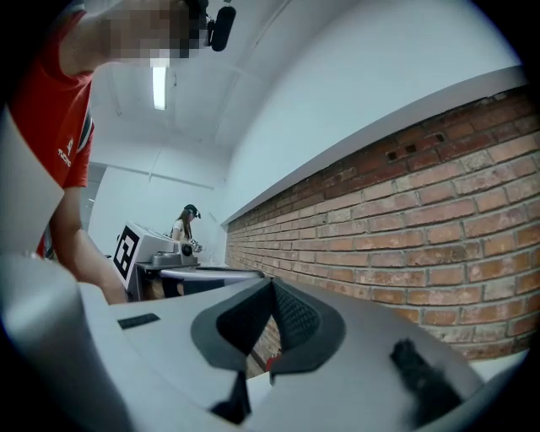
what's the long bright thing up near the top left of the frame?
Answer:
a ceiling light
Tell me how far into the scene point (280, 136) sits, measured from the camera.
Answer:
0.80 m
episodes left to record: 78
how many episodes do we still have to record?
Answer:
78 episodes
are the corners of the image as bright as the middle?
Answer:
No, the corners are dark from heavy vignetting.
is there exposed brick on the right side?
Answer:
yes, a brick wall
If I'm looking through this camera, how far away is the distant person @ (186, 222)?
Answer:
1.59 m
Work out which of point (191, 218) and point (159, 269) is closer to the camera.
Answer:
point (159, 269)
